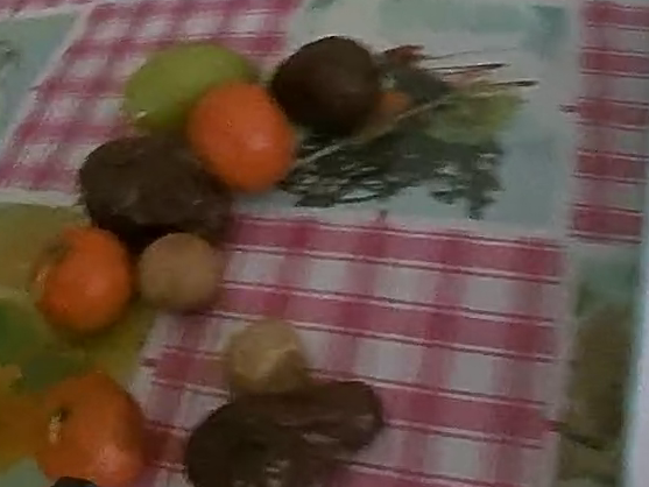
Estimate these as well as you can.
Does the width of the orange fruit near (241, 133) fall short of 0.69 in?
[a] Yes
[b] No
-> b
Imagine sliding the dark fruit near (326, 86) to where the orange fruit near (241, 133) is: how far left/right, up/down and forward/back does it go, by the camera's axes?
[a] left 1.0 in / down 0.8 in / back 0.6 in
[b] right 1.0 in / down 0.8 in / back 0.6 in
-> a
